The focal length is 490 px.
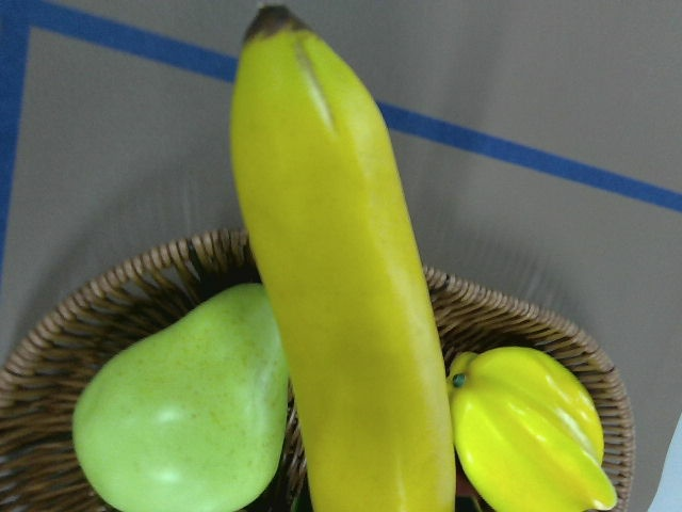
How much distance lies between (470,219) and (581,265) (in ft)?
0.26

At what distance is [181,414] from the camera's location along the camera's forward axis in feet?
0.53

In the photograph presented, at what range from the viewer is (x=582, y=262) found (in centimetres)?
27.8

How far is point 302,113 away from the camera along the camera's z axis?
103 mm

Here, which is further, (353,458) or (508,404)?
(508,404)

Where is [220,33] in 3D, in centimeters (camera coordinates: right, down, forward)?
(-5.0, -9.1, 20.2)

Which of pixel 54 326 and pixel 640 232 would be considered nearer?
pixel 54 326

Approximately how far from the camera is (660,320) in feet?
0.99

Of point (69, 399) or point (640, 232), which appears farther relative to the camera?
point (640, 232)

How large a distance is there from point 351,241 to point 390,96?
0.14m

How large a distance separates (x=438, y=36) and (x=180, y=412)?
192mm

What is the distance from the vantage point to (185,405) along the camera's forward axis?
0.16m

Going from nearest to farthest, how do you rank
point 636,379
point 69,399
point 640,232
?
point 69,399, point 640,232, point 636,379

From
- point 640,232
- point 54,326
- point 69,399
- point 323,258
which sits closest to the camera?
point 323,258

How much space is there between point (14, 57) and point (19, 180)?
0.05 meters

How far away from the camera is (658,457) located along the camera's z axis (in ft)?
1.08

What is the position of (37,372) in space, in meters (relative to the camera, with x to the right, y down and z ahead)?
(-0.111, 0.043, 0.179)

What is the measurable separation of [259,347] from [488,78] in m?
0.17

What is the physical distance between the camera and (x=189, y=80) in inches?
7.97

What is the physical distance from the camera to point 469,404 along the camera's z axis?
218 mm

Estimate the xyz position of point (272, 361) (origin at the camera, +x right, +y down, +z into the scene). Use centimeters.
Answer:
(-2.6, 3.9, 18.2)

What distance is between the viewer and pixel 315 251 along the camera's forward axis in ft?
0.36

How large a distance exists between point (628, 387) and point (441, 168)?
0.636 ft
